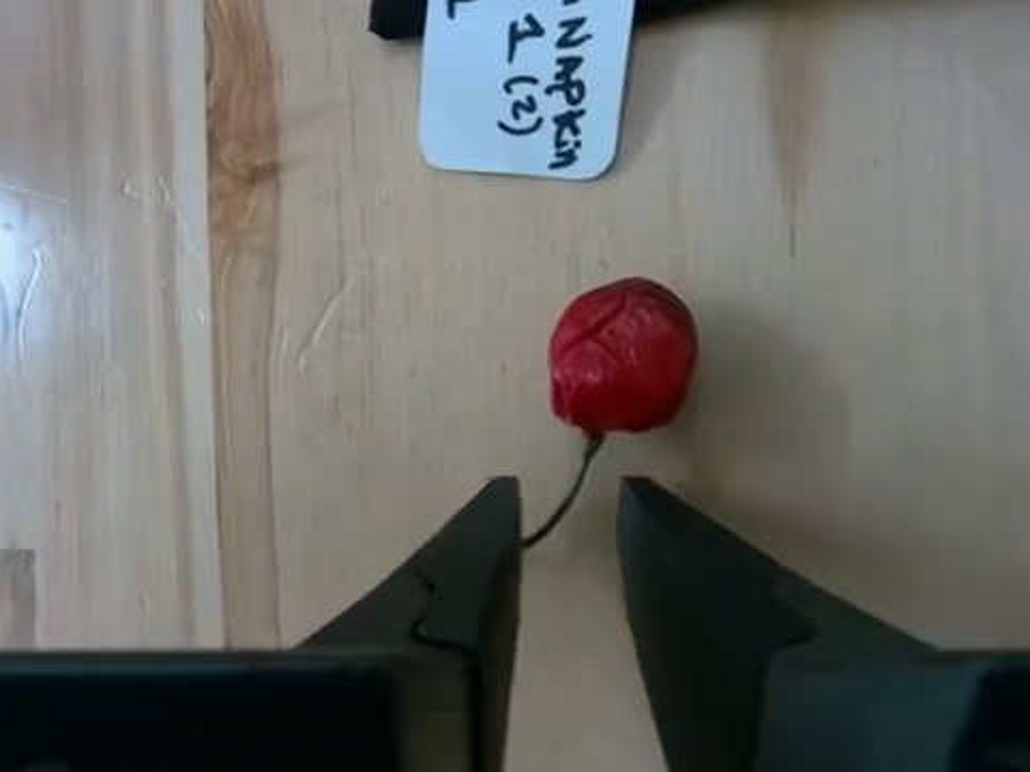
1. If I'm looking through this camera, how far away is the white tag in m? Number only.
0.118
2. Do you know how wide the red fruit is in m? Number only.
0.021
